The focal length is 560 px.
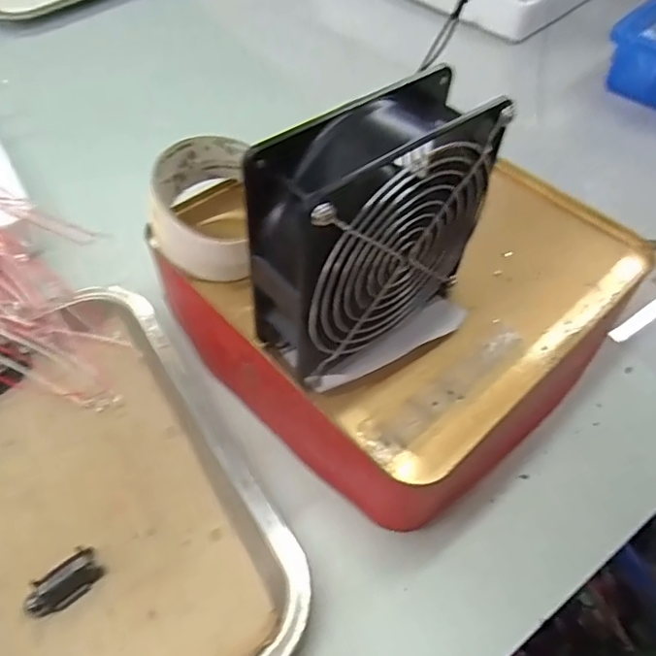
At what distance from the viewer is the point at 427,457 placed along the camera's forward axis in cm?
26.1

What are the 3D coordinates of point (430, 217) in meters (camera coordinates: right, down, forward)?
(0.046, -0.050, 0.251)

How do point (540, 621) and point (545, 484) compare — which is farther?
point (545, 484)

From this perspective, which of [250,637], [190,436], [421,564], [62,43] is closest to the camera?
[250,637]

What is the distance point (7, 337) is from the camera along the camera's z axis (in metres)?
0.336

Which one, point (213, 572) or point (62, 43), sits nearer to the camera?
point (213, 572)

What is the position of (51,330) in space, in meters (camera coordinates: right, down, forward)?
(-0.174, 0.002, 0.350)

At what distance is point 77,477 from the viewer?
31.2 centimetres

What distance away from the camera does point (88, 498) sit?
30.5 centimetres

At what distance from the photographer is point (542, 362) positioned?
29.1cm

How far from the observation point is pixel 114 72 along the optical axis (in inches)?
24.95

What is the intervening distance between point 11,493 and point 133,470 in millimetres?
65

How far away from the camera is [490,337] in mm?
307

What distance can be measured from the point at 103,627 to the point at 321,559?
0.358 feet

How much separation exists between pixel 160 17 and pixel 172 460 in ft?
1.823

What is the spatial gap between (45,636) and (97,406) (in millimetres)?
123

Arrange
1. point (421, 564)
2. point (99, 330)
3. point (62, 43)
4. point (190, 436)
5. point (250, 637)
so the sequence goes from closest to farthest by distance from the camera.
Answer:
point (250, 637)
point (421, 564)
point (190, 436)
point (99, 330)
point (62, 43)

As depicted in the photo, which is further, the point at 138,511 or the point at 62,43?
the point at 62,43

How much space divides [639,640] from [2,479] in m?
0.724

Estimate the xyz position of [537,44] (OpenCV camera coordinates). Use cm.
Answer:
(23.9, -32.5, 63.5)

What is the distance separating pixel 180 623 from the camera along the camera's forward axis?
269 millimetres

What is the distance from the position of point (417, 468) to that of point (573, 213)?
0.219 metres

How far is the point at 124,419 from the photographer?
0.336m
